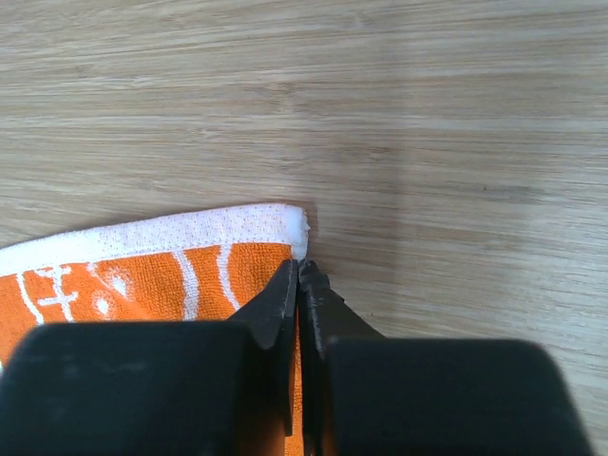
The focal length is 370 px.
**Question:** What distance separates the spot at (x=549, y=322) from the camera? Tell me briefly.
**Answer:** 12.3 cm, roughly.

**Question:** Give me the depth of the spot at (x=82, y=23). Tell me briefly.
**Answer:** That's 16.6 cm.

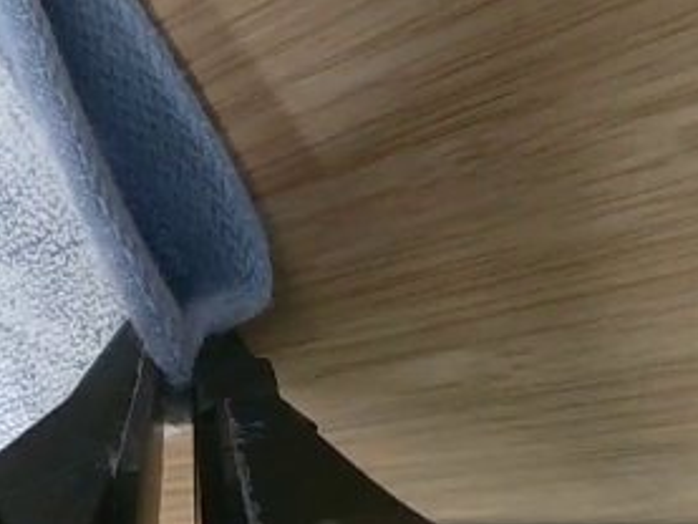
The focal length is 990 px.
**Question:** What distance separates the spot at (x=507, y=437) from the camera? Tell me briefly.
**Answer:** 13.7 cm, roughly.

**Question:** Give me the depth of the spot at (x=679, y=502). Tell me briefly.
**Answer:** That's 13.1 cm.

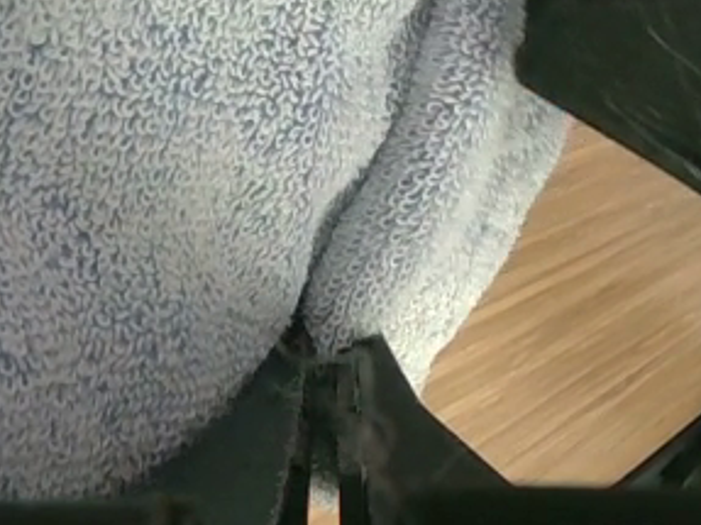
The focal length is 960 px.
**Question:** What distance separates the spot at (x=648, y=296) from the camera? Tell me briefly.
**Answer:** 28.7 cm, roughly.

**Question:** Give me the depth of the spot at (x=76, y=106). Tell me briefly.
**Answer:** That's 10.2 cm.

